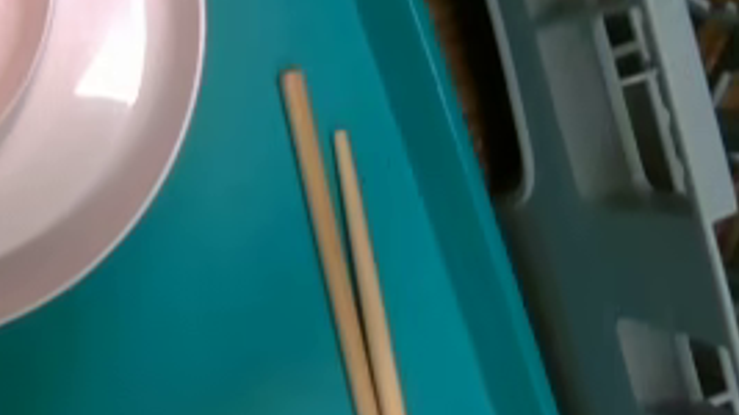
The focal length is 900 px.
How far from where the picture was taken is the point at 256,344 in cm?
28.6

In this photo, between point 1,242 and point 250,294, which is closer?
point 1,242

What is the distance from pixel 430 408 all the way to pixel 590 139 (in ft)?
0.353

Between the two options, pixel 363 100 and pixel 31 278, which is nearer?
pixel 31 278

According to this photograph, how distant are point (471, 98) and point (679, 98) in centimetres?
9.8

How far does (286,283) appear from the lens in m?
0.287

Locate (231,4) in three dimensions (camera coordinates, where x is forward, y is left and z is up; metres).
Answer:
(0.276, 0.043, 0.063)

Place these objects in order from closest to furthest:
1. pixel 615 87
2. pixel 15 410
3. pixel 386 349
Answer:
pixel 615 87, pixel 15 410, pixel 386 349

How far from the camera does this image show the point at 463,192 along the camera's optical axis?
0.290 meters

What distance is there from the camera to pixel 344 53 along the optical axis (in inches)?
11.29

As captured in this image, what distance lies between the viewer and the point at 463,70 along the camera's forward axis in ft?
0.977

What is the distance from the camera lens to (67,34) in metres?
0.257

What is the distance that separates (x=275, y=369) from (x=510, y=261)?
0.278 ft

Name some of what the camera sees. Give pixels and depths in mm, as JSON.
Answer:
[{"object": "plate", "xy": [112, 148], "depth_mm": 261}, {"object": "chopsticks", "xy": [363, 397], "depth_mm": 293}]

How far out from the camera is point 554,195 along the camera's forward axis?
26.8 cm

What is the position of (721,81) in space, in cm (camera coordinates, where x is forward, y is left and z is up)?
(30.8, -11.2, 4.0)

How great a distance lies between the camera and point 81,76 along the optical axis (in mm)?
258

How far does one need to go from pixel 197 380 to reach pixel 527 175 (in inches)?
4.71
